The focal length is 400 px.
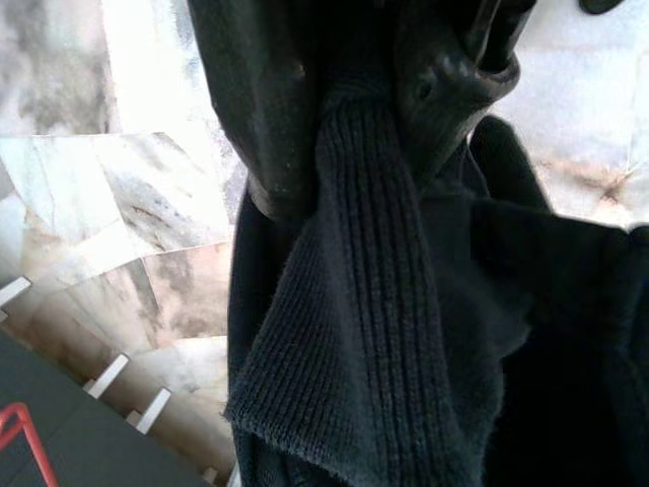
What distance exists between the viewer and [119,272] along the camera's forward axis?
1.027 metres

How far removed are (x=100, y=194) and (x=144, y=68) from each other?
0.319 metres

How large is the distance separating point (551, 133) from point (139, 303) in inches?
40.48

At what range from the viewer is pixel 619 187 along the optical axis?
72.6 cm

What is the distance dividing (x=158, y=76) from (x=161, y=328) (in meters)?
0.655

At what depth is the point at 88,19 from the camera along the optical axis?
0.745m

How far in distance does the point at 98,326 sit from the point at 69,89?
2.123ft

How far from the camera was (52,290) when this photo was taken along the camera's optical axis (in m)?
1.101

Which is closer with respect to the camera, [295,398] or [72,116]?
[295,398]

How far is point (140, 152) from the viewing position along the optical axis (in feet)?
2.805

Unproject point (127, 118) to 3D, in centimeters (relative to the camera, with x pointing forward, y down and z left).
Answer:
(82.1, -27.1, 40.4)

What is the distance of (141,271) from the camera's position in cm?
101.3

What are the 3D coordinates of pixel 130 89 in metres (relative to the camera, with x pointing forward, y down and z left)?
(0.791, -0.318, 0.384)

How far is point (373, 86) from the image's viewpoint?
60 millimetres

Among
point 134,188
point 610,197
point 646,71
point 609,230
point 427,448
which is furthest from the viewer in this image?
point 134,188

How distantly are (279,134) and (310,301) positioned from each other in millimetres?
29

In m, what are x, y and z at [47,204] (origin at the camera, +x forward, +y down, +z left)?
(0.961, -0.110, 0.667)

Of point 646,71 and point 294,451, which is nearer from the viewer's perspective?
point 294,451

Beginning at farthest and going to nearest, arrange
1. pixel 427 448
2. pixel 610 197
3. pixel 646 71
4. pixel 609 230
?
pixel 610 197
pixel 646 71
pixel 609 230
pixel 427 448

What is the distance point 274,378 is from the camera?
2.76 inches

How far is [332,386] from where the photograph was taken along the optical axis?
0.217 feet

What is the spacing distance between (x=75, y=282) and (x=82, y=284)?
0.84 inches

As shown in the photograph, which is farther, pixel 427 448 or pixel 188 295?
pixel 188 295
